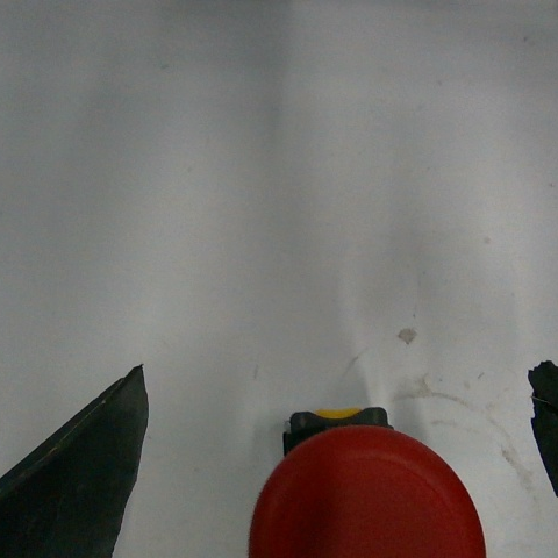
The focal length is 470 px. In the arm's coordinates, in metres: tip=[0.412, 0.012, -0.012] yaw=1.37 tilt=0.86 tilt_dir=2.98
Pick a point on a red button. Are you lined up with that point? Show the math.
Red button: at (367, 495)
Where the gripper would land if lowered vertically: (333, 408)
Offset right in the image ≈ 0.005 m
Offset up in the image ≈ -0.017 m
Image right, in the arm's axes = (cos(yaw), sin(yaw)) = (cos(1.37), sin(1.37)) = (0.199, 0.980)
Image up, in the arm's axes = (-sin(yaw), cos(yaw)) = (-0.980, 0.199)
Move = offset right × image right + offset up × image up = 0.005 × (0.199, 0.980) + (-0.017) × (-0.980, 0.199) = (0.018, 0.002) m
New position = tip + move = (0.412, 0.012) + (0.018, 0.002) = (0.430, 0.014) m
Length of the move = √(0.018² + 0.002²) = 0.018 m
Lined up (within 0.02 m)? 0.018 < 0.02, so yes
